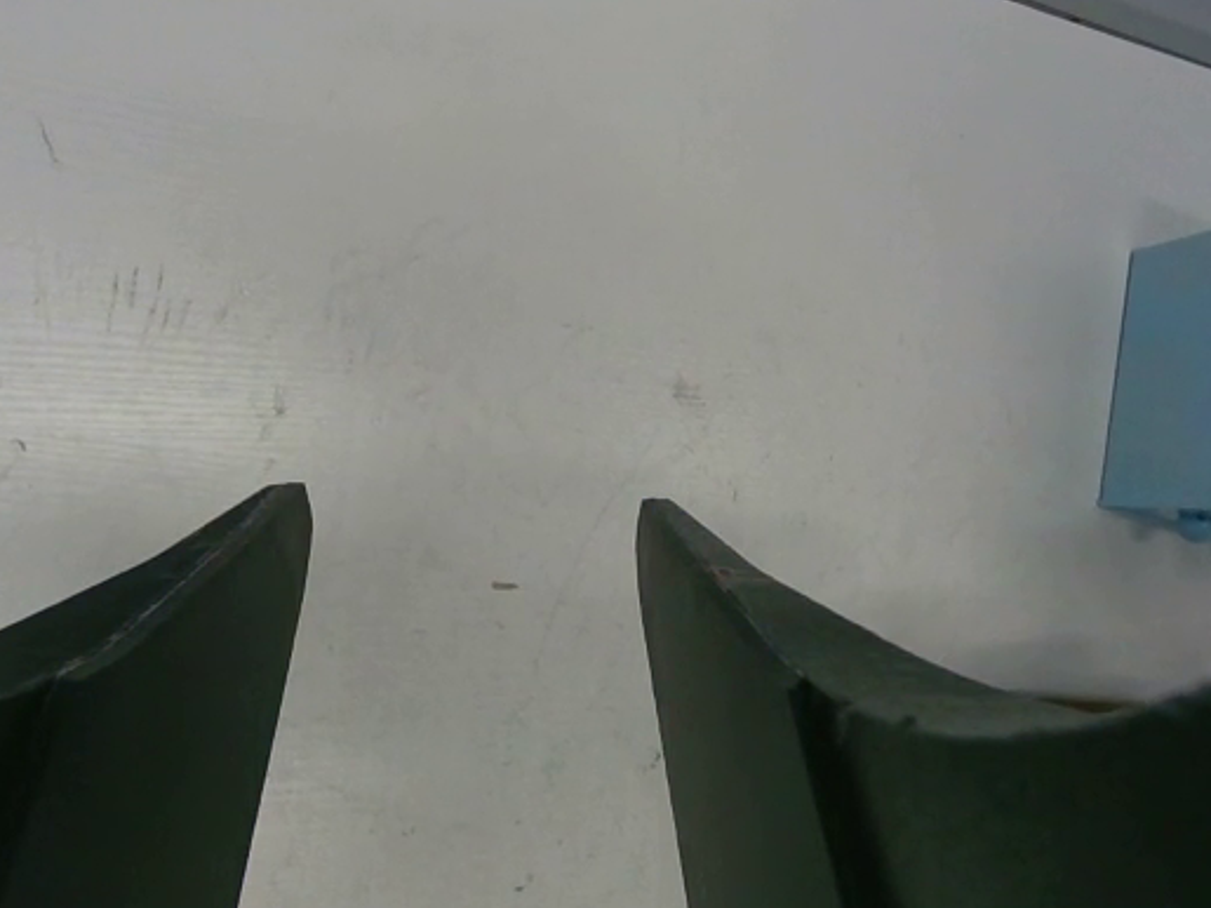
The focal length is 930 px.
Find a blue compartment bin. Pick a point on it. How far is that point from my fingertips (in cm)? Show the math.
Where the fingertips would meet: at (469, 514), depth ≈ 14.9 cm
Blue compartment bin: at (1176, 469), depth ≈ 50.9 cm
Ahead = object depth − fingertip depth = 50.9 − 14.9 = 36.0 cm
Right of the fingertips ≈ 38.1 cm
Down from the fingertips ≈ 1.7 cm
Total distance = √(ahead² + right² + down²) = √(36.0² + 38.1² + 1.7²) = 52.4 cm
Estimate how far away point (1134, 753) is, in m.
0.04
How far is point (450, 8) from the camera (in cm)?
41.7
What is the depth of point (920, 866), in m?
0.06
